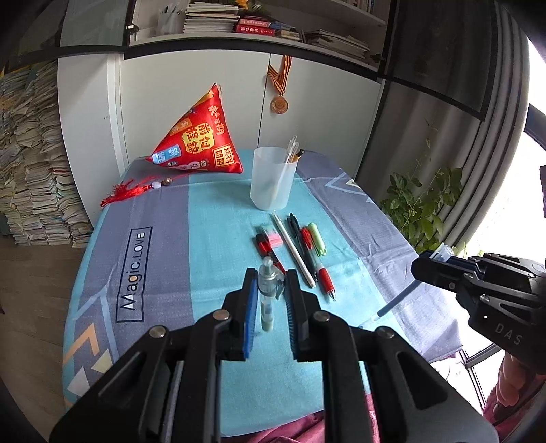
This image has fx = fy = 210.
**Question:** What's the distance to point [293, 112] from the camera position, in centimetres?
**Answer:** approx. 72.5 cm

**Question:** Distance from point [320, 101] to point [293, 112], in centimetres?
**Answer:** approx. 12.5 cm

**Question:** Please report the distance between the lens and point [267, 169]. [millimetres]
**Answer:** approx. 323 mm

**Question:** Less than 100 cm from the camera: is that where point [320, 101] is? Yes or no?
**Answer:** yes

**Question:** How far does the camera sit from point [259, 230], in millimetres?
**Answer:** approx. 334 mm

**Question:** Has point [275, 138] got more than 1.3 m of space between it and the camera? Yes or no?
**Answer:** no

